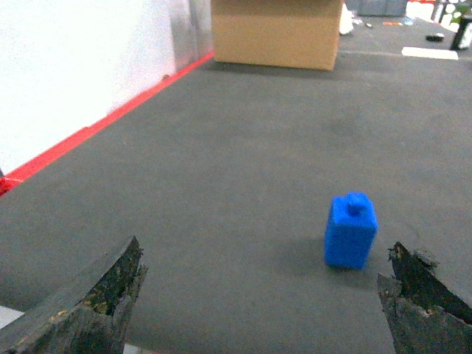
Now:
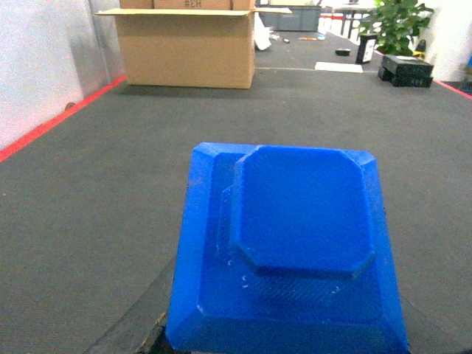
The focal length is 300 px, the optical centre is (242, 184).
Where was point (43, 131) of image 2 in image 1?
[147, 97]
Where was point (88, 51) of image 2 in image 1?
[182, 29]
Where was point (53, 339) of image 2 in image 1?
[177, 251]
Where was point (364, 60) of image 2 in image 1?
[461, 46]
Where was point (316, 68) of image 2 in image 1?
[404, 53]
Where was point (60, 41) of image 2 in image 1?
[165, 18]
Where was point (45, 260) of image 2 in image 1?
[162, 195]
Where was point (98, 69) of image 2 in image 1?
[190, 46]
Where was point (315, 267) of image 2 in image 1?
out of view
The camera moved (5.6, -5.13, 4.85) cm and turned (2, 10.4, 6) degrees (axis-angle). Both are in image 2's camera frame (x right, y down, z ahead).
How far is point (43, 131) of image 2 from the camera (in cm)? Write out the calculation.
In image 1: (147, 97)
Lens distortion: small
Without the rotation = (147, 97) rotated by (-2, -10.4, -6) degrees = (75, 116)
Shift in x = 75 - 43 = 32 px
Pixels from centre = 75 - 242 = -167 px
Depth = (focal length × move right - pixels from centre × move ahead) / shift = (300 × 5.6 - (-167) × 4.85) / 32 = (1680 - (-809.95)) / 32 = 2489.95 / 32 = 77.8 cm
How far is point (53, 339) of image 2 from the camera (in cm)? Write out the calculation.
In image 1: (177, 251)
Lens distortion: small
Without the rotation = (177, 251) rotated by (-2, -10.4, -6) degrees = (125, 276)
Shift in x = 125 - 53 = 72 px
Pixels from centre = 125 - 242 = -117 px
Depth = (focal length × move right - pixels from centre × move ahead) / shift = (300 × 5.6 - (-117) × 4.85) / 72 = (1680 - (-567.45)) / 72 = 2247.45 / 72 = 31.2 cm
